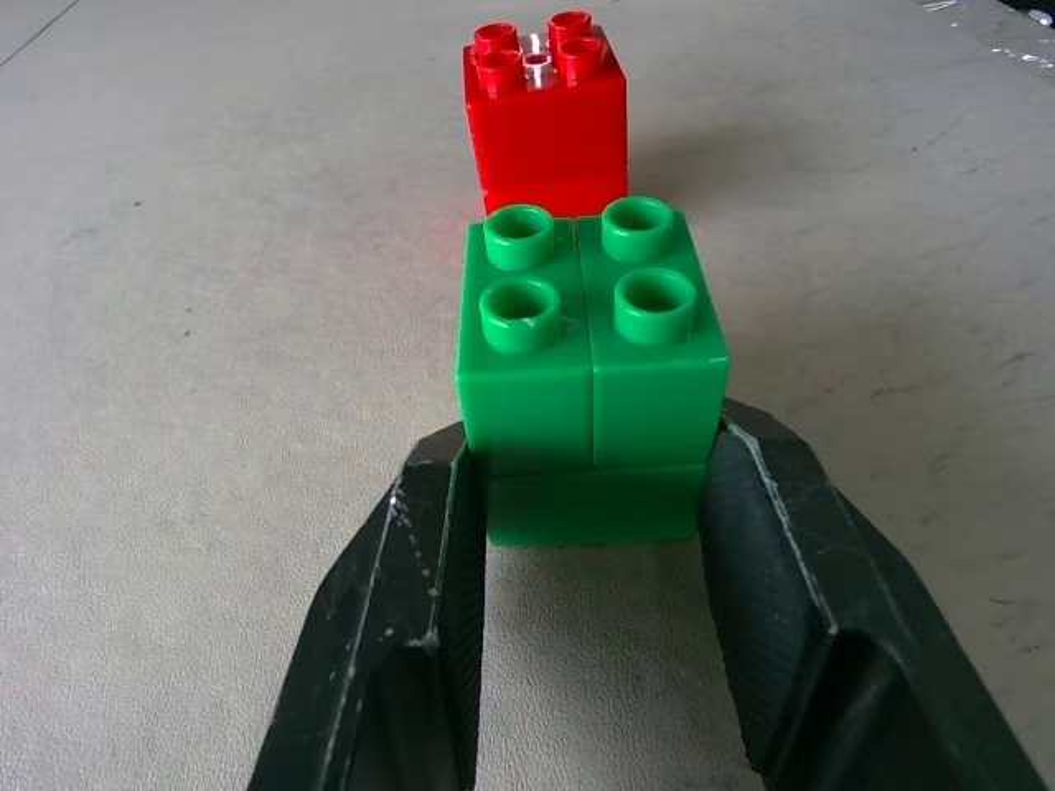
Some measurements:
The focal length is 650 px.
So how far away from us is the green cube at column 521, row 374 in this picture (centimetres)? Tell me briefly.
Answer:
Depth: 7.7 cm.
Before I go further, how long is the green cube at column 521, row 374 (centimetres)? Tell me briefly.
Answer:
It comes to about 3.8 cm.
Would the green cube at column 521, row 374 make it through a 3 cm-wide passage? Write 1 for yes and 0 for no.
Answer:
1
